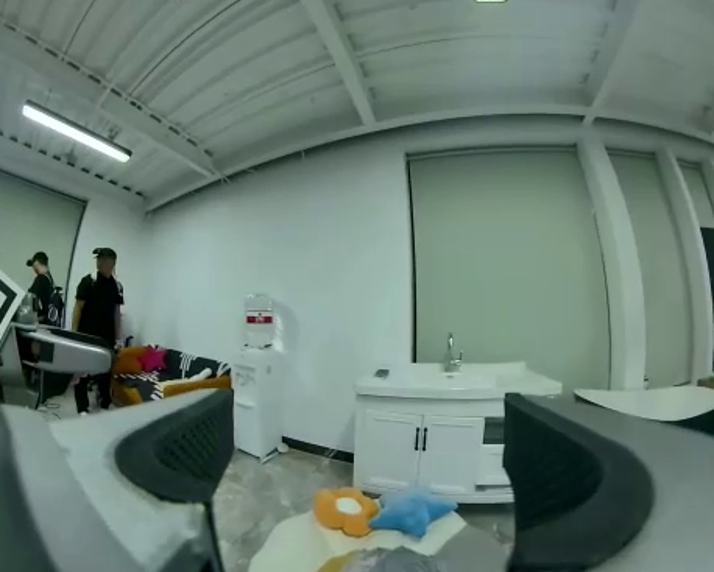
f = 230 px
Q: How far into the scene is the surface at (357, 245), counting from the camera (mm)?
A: 1767 mm
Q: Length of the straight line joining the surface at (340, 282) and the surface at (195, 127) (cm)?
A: 204.2 cm
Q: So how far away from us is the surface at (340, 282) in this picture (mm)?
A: 1763 mm
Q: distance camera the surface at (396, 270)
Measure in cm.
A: 165.6 cm
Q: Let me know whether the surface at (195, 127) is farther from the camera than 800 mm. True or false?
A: true
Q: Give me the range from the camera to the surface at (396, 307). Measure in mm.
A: 1618 mm
